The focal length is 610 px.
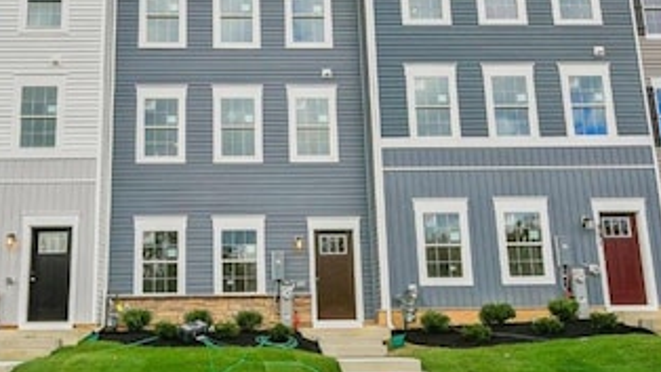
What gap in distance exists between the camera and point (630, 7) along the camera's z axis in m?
14.4

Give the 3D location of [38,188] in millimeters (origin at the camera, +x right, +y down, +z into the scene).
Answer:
(-5843, 44, 11574)

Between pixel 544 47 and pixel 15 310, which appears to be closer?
pixel 15 310

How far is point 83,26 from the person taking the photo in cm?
1228

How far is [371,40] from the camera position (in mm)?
13367

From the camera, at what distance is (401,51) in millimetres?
13472

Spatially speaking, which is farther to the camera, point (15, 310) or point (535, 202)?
point (535, 202)

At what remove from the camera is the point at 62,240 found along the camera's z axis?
11567 millimetres

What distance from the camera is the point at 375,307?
41.5 ft

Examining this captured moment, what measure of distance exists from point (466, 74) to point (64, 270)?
930 cm

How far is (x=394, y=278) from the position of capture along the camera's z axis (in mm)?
12517

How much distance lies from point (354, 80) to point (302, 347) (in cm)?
605

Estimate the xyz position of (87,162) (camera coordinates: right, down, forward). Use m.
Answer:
(-4.91, -0.47, 11.78)

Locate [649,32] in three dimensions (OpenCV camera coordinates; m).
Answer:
(7.10, -3.49, 15.06)

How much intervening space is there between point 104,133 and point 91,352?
4.95 metres

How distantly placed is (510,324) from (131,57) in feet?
31.0

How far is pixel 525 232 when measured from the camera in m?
13.2

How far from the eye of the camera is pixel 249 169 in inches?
509

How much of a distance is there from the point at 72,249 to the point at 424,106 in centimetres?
781

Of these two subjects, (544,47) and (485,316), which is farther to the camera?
(544,47)

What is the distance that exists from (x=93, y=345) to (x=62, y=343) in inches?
37.4
